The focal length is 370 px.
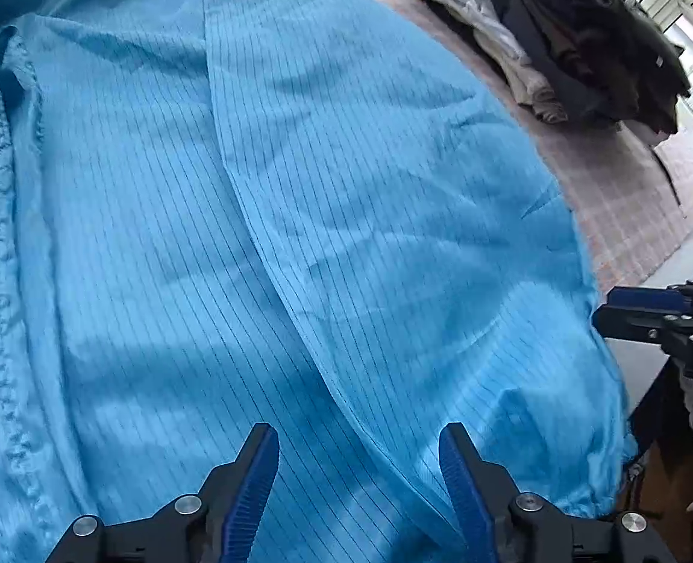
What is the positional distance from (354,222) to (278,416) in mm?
91

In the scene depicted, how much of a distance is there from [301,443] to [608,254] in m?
0.291

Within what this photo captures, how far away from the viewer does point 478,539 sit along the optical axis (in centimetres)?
6.3

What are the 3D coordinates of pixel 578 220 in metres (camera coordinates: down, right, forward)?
(-0.057, 0.192, 0.263)

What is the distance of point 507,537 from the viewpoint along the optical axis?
0.187 feet

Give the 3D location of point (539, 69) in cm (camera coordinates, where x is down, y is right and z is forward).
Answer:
(-19.8, 16.8, 26.1)

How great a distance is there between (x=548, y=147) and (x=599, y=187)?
0.073m

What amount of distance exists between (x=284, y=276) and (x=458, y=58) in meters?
0.300

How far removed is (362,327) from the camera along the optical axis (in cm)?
15.1

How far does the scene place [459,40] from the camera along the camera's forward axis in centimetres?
32.5

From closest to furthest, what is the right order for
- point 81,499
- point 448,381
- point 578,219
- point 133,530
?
1. point 133,530
2. point 81,499
3. point 448,381
4. point 578,219

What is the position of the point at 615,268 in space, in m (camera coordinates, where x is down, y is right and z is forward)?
(-0.019, 0.231, 0.259)

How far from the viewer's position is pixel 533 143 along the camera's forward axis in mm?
278

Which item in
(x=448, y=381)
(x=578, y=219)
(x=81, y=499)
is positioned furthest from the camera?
(x=578, y=219)

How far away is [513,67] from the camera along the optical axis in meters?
0.284

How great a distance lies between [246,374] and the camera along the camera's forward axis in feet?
0.452

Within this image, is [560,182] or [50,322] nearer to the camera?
[50,322]

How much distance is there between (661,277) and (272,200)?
380mm

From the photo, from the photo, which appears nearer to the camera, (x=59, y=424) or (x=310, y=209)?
(x=59, y=424)

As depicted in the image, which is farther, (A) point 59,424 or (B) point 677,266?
(B) point 677,266

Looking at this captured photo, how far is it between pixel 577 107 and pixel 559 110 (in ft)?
0.084

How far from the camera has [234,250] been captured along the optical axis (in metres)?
0.158

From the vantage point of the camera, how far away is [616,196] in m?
0.301
